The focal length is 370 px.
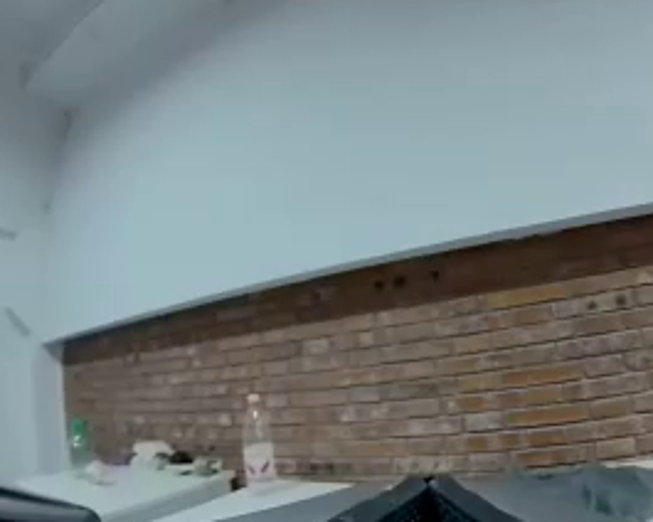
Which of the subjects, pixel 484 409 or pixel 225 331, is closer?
pixel 484 409

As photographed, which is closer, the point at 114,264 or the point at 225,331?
the point at 225,331

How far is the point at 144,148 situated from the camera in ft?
6.409

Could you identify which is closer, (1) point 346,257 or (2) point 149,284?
(1) point 346,257

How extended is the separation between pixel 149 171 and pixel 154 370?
3.154 ft

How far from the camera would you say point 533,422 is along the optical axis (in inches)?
33.55

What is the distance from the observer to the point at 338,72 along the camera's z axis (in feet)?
4.423

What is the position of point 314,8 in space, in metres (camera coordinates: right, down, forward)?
(-0.102, -1.109, 1.532)

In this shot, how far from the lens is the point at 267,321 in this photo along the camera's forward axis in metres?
1.427

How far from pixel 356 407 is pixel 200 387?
74.8 centimetres

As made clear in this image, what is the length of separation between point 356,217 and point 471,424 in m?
0.716

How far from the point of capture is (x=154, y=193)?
179.5 cm

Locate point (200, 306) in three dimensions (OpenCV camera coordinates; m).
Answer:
(-0.553, 0.191, 1.648)

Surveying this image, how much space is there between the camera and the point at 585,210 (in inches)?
31.35

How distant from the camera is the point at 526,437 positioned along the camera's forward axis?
2.795ft

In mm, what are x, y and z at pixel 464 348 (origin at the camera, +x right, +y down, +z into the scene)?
(398, 256, 1011)

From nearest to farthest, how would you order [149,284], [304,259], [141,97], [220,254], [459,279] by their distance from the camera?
[459,279] → [304,259] → [220,254] → [149,284] → [141,97]

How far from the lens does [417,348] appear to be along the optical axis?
1089 millimetres

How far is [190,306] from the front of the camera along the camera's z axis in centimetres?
152.8

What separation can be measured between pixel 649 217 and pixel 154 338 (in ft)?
6.791

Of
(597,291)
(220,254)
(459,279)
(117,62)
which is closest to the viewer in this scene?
(597,291)

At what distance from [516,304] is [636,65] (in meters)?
0.823

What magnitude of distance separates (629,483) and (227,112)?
6.205ft
